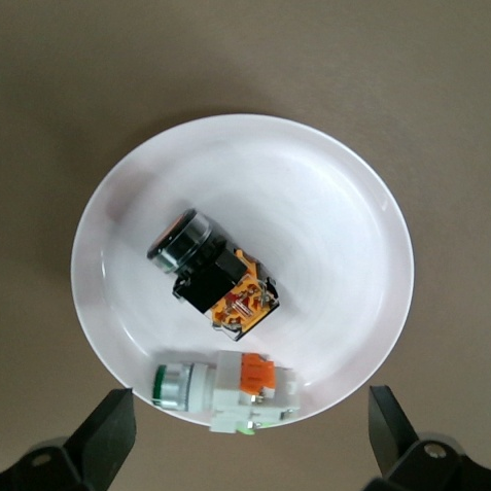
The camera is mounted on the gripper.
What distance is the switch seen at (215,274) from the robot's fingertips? About 2.4 inches
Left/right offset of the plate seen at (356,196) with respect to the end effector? Right 2.1 inches
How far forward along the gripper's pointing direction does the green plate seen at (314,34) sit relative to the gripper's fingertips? Not found
